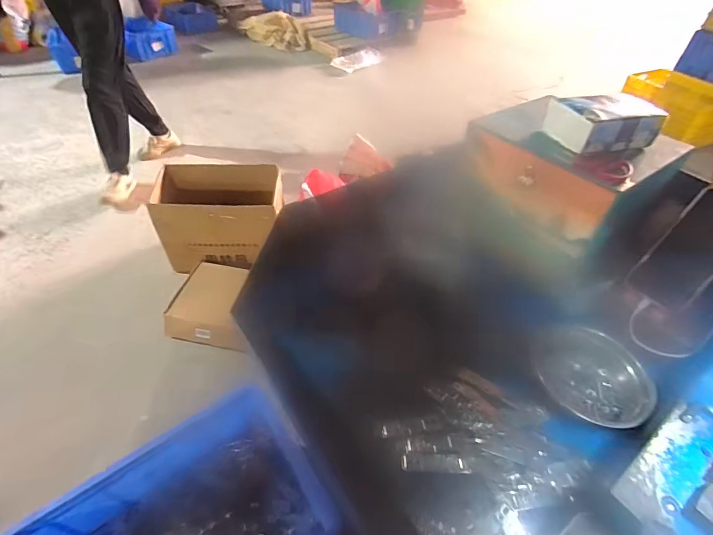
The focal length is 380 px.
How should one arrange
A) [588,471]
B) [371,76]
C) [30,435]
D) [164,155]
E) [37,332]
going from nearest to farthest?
[588,471]
[30,435]
[37,332]
[164,155]
[371,76]

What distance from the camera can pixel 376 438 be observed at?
462mm

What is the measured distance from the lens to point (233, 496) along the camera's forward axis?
79.2 cm

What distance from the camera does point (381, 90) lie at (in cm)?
238.0

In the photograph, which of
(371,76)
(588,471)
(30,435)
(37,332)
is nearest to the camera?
(588,471)

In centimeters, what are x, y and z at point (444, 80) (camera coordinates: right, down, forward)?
(59.4, -125.2, 249.0)

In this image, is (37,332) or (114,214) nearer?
(37,332)

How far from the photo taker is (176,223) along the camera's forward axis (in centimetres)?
130.3

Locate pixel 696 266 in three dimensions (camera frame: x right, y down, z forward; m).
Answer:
(0.439, -0.002, 0.476)

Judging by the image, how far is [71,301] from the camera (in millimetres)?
1390

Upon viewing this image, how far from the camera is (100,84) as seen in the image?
4.833 feet

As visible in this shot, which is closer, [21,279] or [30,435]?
[30,435]

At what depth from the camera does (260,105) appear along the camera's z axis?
2335 mm

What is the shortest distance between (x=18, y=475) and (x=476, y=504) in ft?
4.591

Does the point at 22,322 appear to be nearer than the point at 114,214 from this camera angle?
Yes

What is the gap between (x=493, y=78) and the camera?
248.1 cm

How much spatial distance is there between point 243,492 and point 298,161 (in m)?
1.605

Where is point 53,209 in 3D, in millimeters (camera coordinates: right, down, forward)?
(-1277, -245, 1615)

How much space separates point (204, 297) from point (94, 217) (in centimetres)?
72.4

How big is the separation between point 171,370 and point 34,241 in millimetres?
807

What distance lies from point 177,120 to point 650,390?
233.2 centimetres

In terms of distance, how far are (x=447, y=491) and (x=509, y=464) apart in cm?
8.3

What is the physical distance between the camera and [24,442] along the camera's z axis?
1.206 meters
